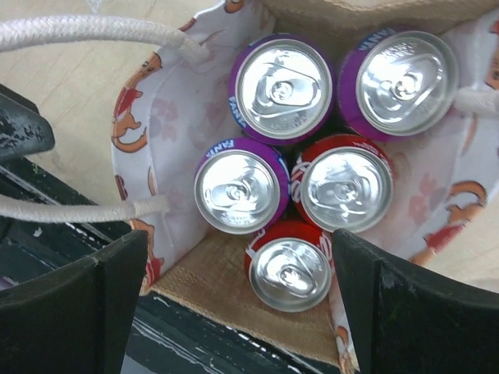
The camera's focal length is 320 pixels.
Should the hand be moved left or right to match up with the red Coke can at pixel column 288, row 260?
Right.
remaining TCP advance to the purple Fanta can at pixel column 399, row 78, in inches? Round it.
3 in.
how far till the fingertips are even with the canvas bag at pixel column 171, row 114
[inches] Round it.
4 in.
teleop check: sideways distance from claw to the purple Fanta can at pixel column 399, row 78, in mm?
86 mm right.
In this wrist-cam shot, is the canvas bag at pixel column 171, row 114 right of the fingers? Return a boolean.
False
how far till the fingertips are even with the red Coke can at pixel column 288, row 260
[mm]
20 mm.
